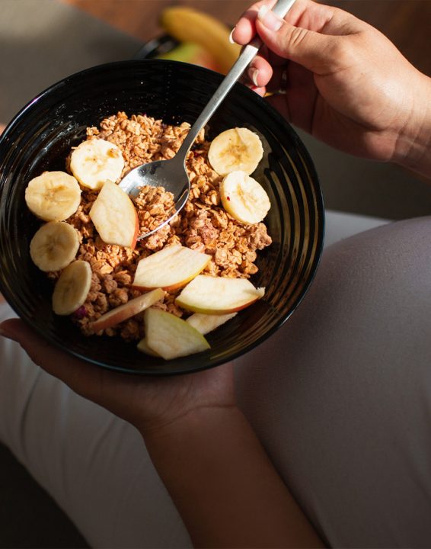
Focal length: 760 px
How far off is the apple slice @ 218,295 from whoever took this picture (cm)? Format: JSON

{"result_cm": 40.7}

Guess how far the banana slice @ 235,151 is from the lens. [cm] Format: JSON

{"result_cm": 43.3}

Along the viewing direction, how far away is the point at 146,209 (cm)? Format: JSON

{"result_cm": 41.8}

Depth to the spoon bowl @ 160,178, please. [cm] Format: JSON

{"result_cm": 42.7}

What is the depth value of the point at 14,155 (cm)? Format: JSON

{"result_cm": 40.5}

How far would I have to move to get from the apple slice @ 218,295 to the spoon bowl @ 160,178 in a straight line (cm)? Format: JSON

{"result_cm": 7.5}

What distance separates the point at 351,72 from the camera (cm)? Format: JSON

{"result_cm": 42.8}

